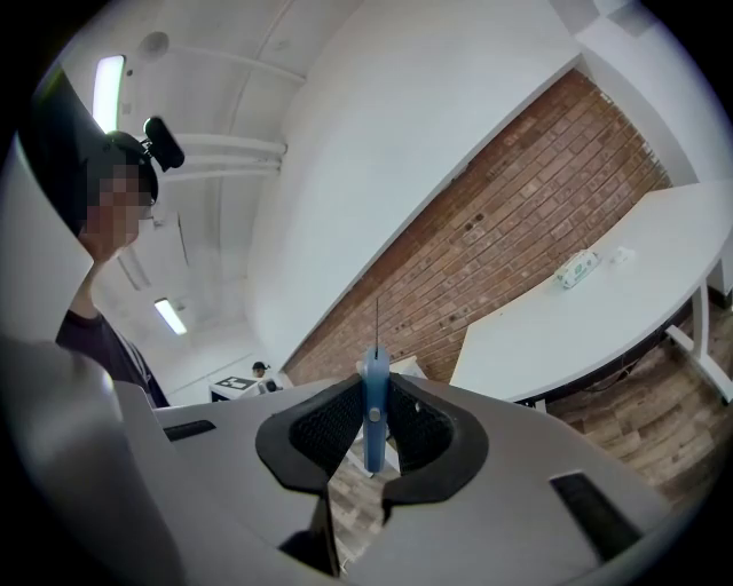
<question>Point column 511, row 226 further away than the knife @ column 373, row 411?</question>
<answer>yes</answer>
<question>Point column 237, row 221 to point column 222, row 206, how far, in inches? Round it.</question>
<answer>It's about 12 inches.</answer>
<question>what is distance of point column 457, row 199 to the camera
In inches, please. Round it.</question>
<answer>I'd say 30 inches.</answer>
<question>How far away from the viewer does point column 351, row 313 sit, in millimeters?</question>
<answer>Its depth is about 1477 millimeters.</answer>
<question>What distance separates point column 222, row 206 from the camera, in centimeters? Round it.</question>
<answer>The camera is 154 centimeters from point column 222, row 206.</answer>
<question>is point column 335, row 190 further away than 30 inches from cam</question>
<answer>yes</answer>
